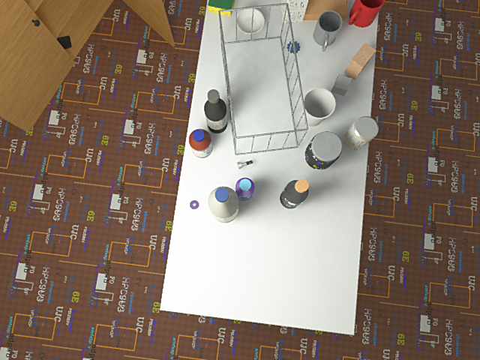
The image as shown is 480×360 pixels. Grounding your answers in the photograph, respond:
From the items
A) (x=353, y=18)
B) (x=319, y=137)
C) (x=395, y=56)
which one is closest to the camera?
(x=319, y=137)

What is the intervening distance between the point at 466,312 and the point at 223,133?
5.067 ft

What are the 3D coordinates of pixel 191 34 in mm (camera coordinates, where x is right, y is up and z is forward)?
(-253, 760, 2270)

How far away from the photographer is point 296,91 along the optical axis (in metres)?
1.30

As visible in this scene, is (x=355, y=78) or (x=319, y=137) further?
(x=355, y=78)

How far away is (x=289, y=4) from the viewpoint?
1.24 m

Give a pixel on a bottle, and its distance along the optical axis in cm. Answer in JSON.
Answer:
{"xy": [223, 204], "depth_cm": 98.8}

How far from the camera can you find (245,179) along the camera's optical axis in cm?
112.5

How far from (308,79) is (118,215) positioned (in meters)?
1.22

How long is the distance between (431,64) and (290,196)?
1585 millimetres

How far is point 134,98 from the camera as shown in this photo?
2.21 m

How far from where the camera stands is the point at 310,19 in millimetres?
1341

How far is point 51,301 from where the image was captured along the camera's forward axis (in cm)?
202.6

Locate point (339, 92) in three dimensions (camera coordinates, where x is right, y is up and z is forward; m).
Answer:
(0.295, 0.260, 1.289)

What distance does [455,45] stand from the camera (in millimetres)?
2273

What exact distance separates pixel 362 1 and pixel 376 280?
1.28m

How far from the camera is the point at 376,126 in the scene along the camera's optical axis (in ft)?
3.80
